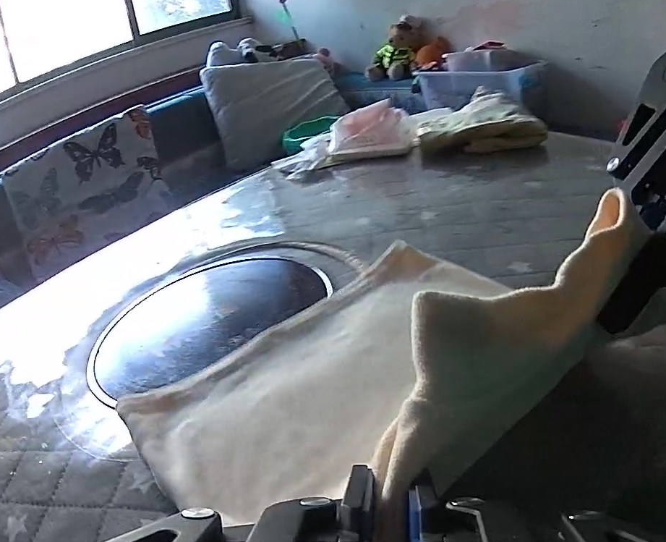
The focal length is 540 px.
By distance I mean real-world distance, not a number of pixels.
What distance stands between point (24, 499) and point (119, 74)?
2.640 metres

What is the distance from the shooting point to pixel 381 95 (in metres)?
2.163

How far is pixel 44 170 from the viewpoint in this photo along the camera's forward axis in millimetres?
1714

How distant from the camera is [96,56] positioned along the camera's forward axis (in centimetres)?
251.1

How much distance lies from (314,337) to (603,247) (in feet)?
0.828

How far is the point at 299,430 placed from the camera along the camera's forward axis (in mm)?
301

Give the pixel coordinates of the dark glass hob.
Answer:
[213, 324]

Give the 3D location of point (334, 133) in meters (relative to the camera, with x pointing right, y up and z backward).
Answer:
(-0.001, 0.214, -0.818)

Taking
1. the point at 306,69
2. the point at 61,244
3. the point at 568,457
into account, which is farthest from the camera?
the point at 306,69

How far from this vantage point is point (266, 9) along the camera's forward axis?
2760 millimetres

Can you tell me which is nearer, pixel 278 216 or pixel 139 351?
pixel 139 351

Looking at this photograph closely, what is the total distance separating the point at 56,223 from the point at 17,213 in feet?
0.520

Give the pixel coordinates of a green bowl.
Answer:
[307, 128]

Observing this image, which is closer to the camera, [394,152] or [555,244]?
[555,244]

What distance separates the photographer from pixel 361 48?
238.2 centimetres

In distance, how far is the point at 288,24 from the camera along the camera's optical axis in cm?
267.5

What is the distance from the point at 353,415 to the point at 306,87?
2.122 m

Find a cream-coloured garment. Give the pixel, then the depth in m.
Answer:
(313,375), 0.347 m

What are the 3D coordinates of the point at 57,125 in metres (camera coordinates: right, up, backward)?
(-1.251, 0.691, -2.155)

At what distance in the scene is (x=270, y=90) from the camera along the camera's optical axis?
216.7 cm
